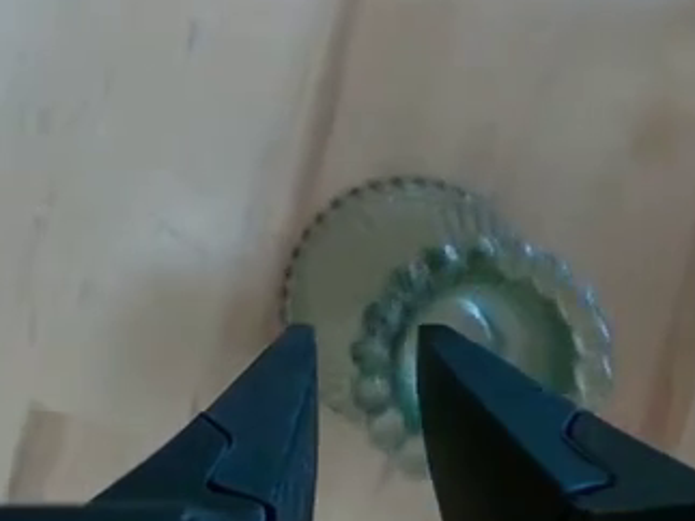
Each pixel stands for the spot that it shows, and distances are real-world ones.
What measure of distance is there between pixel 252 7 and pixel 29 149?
73mm

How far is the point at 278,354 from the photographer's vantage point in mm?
92

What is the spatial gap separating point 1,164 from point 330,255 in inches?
3.71

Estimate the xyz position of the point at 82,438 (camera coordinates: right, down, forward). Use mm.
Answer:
(-73, 49, 190)

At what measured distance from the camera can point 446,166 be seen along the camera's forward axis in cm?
19.3

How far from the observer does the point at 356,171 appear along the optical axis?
0.628ft

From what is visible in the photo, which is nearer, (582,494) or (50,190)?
(582,494)

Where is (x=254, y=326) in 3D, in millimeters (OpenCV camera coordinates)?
(-26, 18, 191)

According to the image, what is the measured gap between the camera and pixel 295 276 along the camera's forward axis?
190 mm

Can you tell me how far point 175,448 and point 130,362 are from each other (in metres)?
0.132

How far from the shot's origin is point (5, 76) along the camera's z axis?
0.610 feet

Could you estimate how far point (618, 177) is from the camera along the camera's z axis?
19.6 cm

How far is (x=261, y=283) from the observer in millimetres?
191

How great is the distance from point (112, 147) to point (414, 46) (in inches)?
3.45

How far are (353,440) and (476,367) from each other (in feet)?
0.363

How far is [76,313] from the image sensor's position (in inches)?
7.43

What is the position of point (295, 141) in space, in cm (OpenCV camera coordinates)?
(-1.4, -3.3, 19.0)

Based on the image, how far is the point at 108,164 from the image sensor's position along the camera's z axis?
0.188 metres

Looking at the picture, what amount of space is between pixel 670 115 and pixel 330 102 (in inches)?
3.73

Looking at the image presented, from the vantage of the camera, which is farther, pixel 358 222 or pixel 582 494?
pixel 358 222
